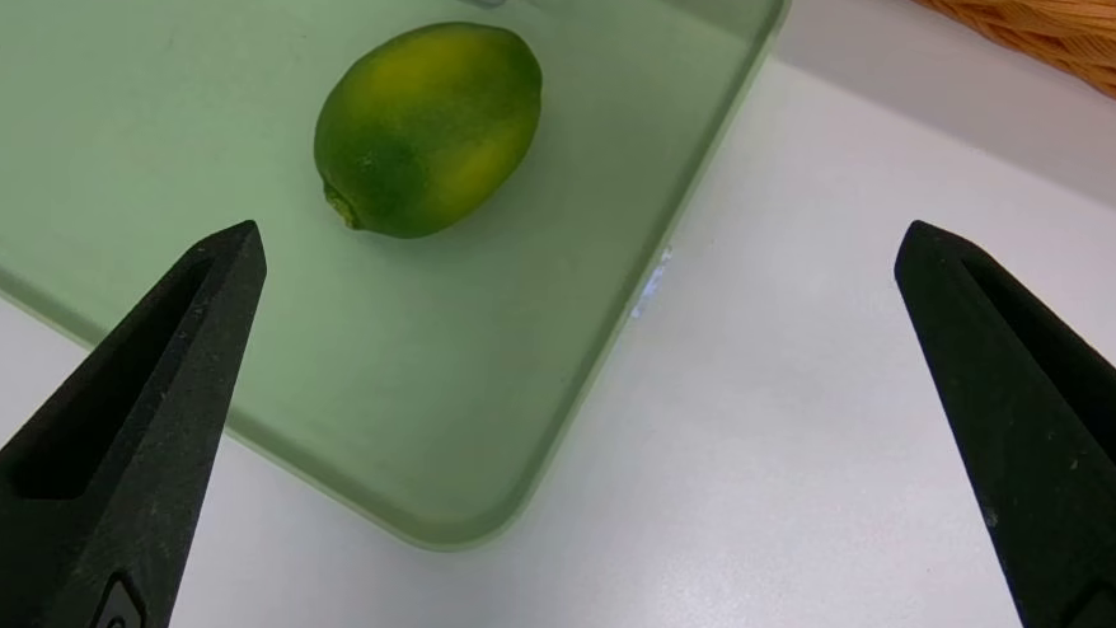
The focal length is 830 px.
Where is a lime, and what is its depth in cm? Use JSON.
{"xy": [428, 118], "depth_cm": 26.7}
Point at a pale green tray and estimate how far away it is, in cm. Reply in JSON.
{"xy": [56, 55], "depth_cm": 35.0}
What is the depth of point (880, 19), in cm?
32.0
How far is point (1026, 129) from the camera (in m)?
0.31
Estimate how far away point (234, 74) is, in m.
0.34
